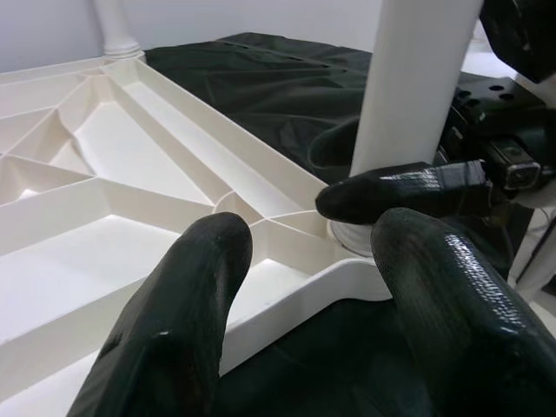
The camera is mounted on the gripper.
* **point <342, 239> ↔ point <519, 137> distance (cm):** 9
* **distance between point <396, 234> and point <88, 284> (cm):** 16
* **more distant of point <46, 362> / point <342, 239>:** point <342, 239>
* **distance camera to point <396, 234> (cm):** 9
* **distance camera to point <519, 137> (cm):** 14
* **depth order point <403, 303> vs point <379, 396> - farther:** point <379, 396>
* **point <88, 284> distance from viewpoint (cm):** 17
